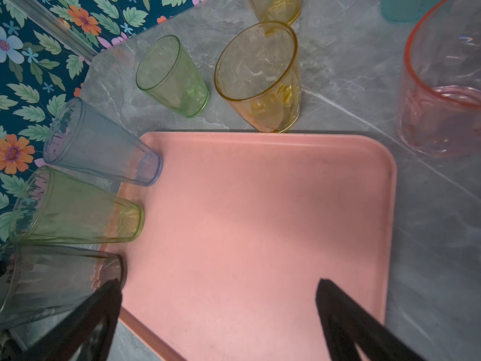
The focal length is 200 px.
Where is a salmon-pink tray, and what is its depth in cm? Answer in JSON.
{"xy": [268, 211], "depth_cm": 23.2}
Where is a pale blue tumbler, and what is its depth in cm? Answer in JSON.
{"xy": [90, 146], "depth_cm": 23.8}
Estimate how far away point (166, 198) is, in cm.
31.8
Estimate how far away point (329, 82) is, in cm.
24.3
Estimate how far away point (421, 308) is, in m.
0.155
